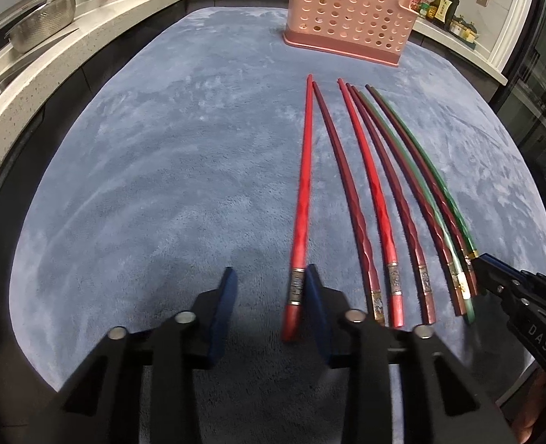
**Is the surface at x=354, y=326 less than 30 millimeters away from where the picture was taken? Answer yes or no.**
no

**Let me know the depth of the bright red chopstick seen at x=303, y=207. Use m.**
0.144 meters

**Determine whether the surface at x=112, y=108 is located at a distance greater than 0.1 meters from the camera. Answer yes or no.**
yes

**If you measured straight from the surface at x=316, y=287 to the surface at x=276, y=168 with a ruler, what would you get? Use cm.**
8.9 centimeters

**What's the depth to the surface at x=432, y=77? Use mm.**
285 millimeters

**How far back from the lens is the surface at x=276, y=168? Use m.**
0.157 meters

